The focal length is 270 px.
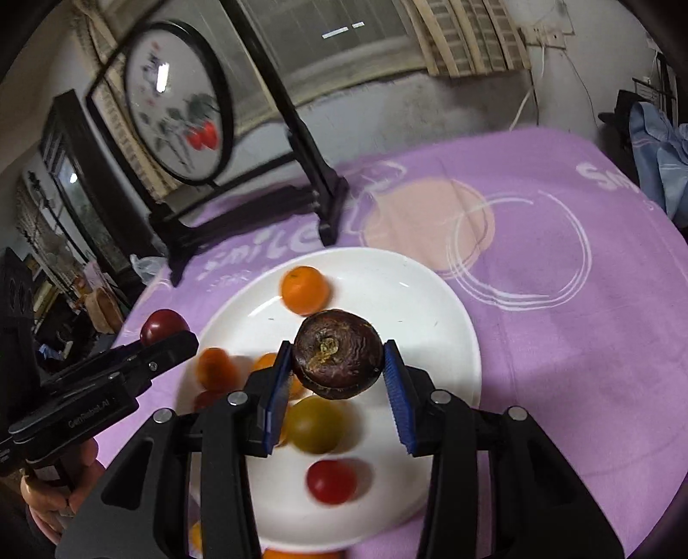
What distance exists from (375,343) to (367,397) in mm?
80

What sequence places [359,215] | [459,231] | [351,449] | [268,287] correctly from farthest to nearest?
[359,215], [268,287], [459,231], [351,449]

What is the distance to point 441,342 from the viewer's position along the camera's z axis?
0.554ft

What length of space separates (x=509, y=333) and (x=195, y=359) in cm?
27.7

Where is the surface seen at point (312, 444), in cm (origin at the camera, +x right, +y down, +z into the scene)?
(-1.6, 9.4, 13.2)

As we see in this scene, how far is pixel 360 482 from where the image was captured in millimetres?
127

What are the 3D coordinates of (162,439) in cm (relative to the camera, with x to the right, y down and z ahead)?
(-5.0, 4.4, 5.1)

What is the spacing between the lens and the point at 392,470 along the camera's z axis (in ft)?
0.413

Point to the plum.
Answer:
(164, 327)

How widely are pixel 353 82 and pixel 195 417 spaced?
953 millimetres

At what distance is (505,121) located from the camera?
2.195 ft

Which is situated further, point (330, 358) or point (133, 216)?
point (133, 216)

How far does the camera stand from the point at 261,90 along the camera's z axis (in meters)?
0.751

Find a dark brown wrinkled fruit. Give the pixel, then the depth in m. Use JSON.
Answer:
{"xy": [338, 353], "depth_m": 0.105}

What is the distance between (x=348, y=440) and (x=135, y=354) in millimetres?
142

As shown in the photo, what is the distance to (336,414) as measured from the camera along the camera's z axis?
0.142m

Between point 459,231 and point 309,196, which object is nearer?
point 459,231

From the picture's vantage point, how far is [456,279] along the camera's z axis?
208mm

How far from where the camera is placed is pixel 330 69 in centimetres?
69.3
